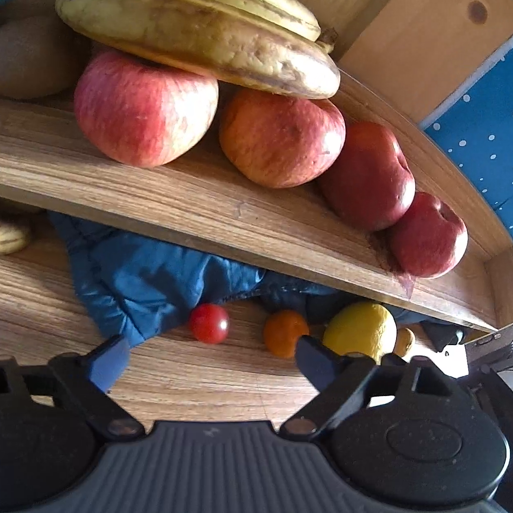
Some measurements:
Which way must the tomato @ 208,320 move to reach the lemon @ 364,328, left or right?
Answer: Right
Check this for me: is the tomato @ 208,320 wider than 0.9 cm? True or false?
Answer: True
